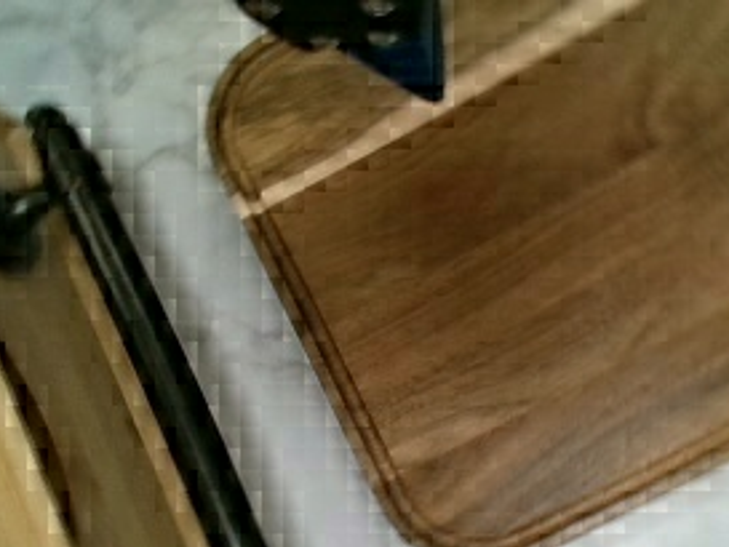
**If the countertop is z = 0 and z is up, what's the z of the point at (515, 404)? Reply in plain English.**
Measured up from the countertop, the point at (515, 404) is at 1.6 cm.

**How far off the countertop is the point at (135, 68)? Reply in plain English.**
Relative to the countertop, the height of the point at (135, 68) is 0.0 cm.

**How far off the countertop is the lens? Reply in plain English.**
The camera is 42.5 cm above the countertop.

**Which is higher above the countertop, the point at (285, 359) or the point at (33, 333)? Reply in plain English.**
Of the point at (285, 359) and the point at (33, 333), the point at (33, 333) is higher.

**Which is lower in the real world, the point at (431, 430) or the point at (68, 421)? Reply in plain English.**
The one that's lower is the point at (431, 430).

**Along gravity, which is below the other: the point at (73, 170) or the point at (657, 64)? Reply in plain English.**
The one that's lower is the point at (657, 64).

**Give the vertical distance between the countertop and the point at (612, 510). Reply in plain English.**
Relative to the countertop, the height of the point at (612, 510) is 1.7 cm.

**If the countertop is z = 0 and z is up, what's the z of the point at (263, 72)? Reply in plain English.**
The point at (263, 72) is 1.6 cm above the countertop.

